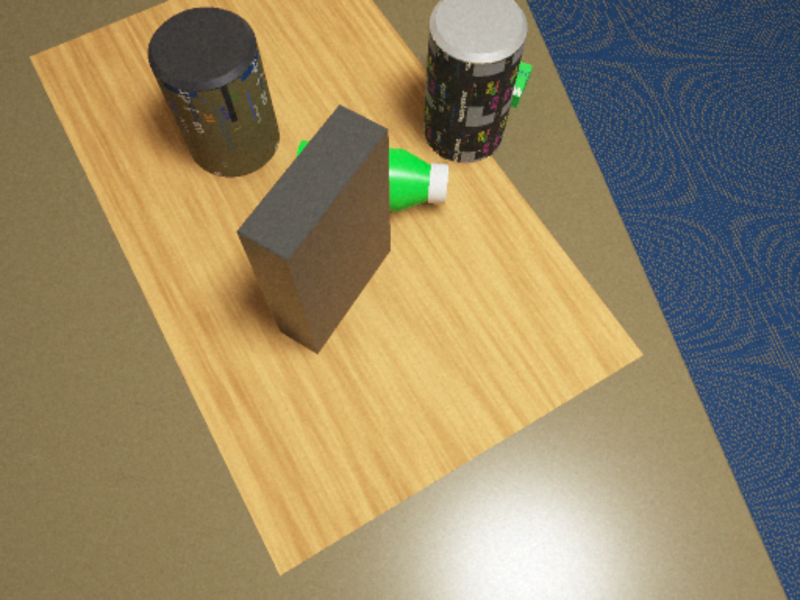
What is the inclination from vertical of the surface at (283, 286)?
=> 0 degrees
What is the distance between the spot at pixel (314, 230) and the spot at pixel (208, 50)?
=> 182 millimetres
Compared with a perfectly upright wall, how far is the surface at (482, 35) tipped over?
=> 90 degrees
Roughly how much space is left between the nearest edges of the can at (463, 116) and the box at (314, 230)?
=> 92 millimetres
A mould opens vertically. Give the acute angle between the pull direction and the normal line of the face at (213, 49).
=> 0 degrees
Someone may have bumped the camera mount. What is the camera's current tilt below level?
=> 67 degrees
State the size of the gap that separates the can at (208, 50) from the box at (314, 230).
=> 93 millimetres
